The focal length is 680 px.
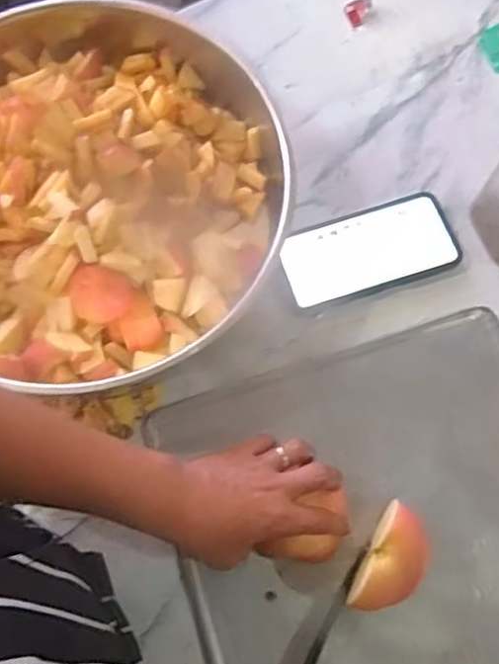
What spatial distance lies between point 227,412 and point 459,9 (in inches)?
19.82

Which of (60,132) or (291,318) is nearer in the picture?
(60,132)

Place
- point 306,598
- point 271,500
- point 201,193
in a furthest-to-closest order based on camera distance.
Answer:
point 201,193 > point 306,598 > point 271,500

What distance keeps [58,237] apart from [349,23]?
418 millimetres

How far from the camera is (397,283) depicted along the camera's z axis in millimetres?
639

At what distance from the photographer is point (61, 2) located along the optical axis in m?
0.609

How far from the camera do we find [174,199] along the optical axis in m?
0.609

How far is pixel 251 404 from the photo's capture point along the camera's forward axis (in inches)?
23.90

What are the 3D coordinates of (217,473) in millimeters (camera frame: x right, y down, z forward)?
(-24, 104, 504)

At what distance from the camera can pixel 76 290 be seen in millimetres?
568

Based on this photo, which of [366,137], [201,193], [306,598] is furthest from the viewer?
[366,137]

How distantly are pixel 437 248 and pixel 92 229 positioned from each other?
0.318 m

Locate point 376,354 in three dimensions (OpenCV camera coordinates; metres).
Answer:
(0.113, 0.019, 0.617)

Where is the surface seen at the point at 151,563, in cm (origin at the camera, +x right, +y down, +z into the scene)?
(-8.2, 19.2, 57.0)

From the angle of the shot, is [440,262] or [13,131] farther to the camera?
[440,262]

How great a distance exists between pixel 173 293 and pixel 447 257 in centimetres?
25.8

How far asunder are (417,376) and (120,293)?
269 millimetres

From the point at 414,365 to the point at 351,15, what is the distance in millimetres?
400

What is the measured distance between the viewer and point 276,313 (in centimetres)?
62.3

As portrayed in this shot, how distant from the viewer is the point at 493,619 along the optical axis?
0.556 m

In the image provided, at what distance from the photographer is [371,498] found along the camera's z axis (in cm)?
57.3

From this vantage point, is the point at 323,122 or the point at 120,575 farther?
the point at 323,122

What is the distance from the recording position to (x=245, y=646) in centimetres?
54.9
